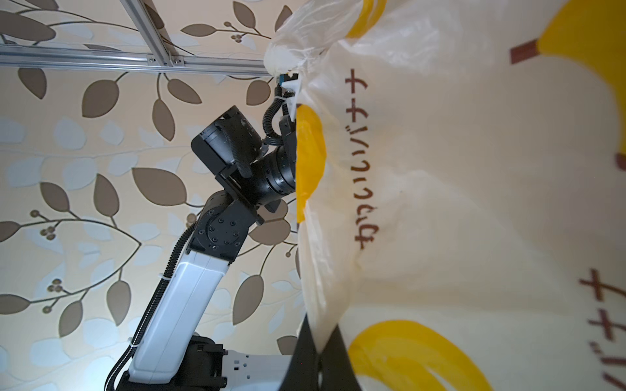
Which is the far one, pixel [228, 365] or pixel [232, 342]? Answer: pixel [232, 342]
Camera-to-pixel [147, 275] range in centimeters? Answer: around 64.6 centimetres
Distance of pixel [150, 86] from the lens in centimeters? Answer: around 67.8 centimetres
Is distance camera to pixel [309, 331] smaller than 16 centimetres? Answer: yep
Report the depth value at pixel [216, 170]. Answer in centimeters. Answer: around 28.5 centimetres
Checking: how far is pixel [309, 331] from pixel [99, 362] in centimeters? Answer: around 87.4 centimetres
